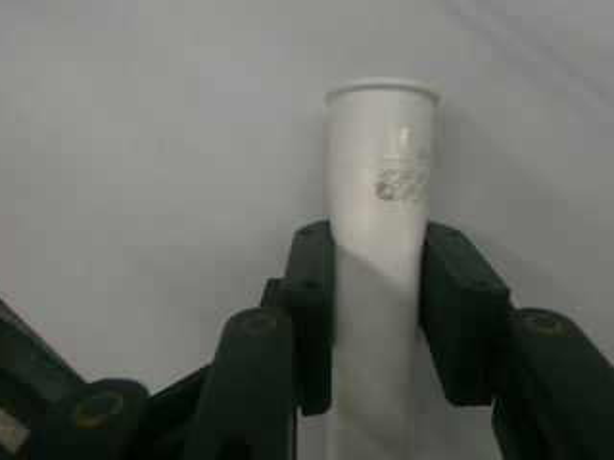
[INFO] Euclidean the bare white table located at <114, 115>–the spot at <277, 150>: 1.9 inches
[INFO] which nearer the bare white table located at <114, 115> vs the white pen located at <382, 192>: The white pen
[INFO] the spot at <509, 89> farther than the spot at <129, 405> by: 1.9 inches
